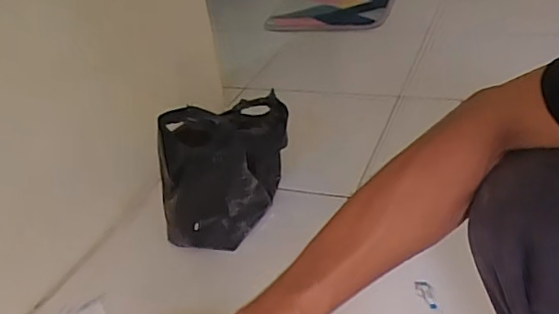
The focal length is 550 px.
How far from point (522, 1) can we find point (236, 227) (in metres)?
1.14

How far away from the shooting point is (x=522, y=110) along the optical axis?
13.69 inches

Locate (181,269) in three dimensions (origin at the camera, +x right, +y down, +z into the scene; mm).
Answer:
(-153, 175, 861)

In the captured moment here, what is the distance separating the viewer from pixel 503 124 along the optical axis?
36.4 cm

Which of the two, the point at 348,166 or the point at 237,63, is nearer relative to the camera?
the point at 348,166

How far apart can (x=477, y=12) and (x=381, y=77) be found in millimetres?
309

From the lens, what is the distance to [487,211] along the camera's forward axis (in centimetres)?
35.8

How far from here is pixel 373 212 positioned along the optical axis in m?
0.39

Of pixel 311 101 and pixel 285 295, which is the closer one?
pixel 285 295

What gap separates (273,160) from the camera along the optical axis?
93.9 centimetres

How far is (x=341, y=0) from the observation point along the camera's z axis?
1.70m

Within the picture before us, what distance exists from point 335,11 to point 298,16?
4.42 inches

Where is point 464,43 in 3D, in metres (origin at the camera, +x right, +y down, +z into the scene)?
(0.494, -0.302, 1.475)

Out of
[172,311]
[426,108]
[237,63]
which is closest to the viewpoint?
[172,311]

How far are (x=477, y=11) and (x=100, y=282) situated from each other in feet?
4.00

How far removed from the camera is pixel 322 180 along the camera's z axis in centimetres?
124.7

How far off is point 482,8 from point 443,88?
1.132 feet

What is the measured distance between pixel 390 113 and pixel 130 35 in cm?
59.2

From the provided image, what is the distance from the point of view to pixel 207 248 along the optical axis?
2.920 ft

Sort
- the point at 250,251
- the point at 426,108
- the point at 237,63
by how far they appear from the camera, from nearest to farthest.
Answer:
the point at 250,251, the point at 426,108, the point at 237,63

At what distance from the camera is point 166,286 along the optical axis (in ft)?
2.72

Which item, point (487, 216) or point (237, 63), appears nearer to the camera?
point (487, 216)

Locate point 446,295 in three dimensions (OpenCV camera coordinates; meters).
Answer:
(0.228, 0.189, 0.752)
